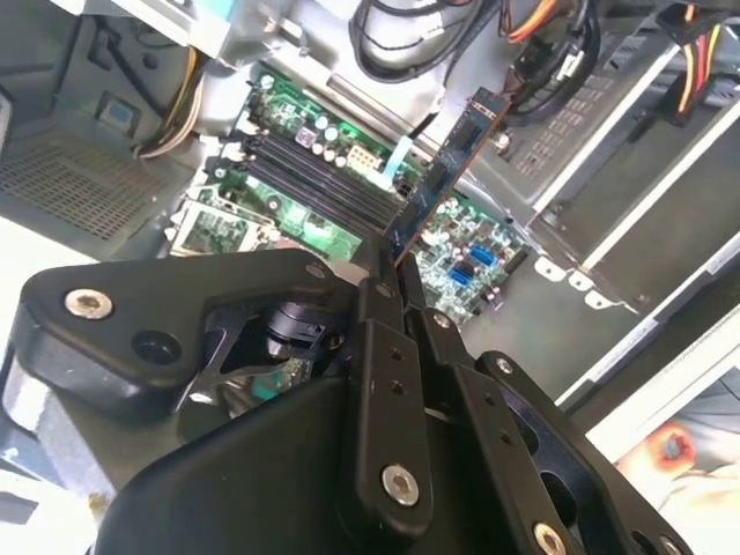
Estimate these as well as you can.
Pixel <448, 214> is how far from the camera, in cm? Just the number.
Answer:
35.5
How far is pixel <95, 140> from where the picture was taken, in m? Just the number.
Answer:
0.292
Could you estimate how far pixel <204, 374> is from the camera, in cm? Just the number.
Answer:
8.9
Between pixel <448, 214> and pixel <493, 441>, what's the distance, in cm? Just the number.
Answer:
29.0
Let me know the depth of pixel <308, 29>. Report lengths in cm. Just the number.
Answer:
30.1
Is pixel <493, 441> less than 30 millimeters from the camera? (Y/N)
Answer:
N
